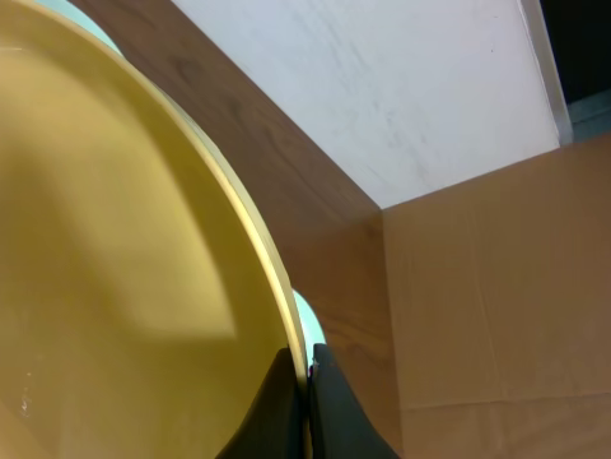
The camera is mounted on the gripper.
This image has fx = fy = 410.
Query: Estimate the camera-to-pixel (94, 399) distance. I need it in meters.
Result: It's about 0.138 meters away.
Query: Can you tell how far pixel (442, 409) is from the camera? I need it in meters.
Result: That's 0.683 meters.
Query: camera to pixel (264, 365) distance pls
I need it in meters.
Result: It's roughly 0.112 meters from the lens.
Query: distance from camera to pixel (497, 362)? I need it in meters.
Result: It's roughly 0.665 meters from the lens.
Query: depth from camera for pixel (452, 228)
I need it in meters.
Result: I'd estimate 0.823 meters.
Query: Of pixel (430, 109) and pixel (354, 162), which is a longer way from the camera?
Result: It's pixel (354, 162).
